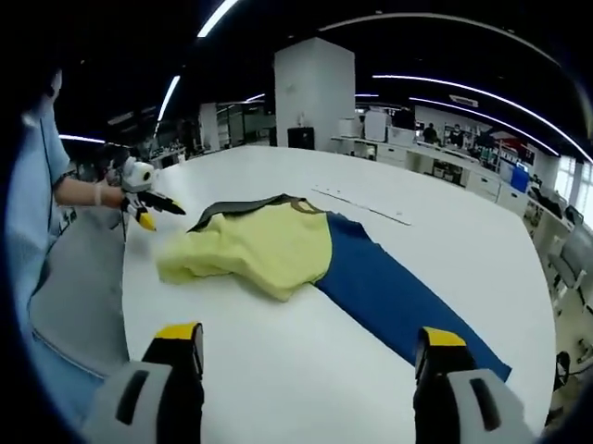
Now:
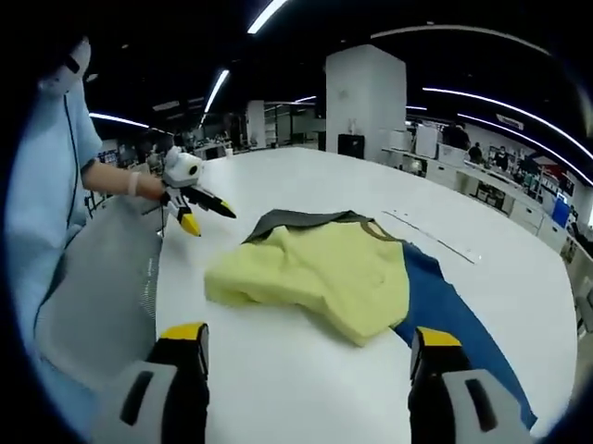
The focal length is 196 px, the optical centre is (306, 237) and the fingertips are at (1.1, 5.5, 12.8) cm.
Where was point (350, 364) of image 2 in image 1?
[276, 318]
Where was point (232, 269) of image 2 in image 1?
[177, 253]
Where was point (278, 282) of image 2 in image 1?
[215, 259]
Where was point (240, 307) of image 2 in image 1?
[185, 283]
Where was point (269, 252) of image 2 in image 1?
[207, 236]
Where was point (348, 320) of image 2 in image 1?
[274, 282]
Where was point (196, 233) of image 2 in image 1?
[152, 228]
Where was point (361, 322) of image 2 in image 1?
[285, 282]
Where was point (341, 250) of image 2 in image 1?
[271, 227]
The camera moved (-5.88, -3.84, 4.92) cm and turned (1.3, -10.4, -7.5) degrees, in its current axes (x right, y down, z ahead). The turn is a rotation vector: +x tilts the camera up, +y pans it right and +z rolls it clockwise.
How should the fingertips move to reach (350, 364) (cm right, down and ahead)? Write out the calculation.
Match in image 1: (276, 318)
Lens distortion: too large to triangulate
Estimated depth: about 17.7 cm
Right of the camera: about 4.8 cm
Down from the camera: about 14.0 cm
Offset = (right, down, depth) - fingertips = (4.8, 14.0, 17.7) - (1.1, 5.5, 12.8) = (3.7, 8.5, 4.9) cm
Between the fingers? no
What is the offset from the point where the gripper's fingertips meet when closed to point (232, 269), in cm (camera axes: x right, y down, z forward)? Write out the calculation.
Match in image 1: (177, 253)
Lens distortion: too large to triangulate
Estimated depth: about 25.9 cm
Right of the camera: about -10.5 cm
Down from the camera: about 4.6 cm
Offset = (right, down, depth) - fingertips = (-10.5, 4.6, 25.9) - (1.1, 5.5, 12.8) = (-11.6, -0.9, 13.1) cm
Between the fingers? no
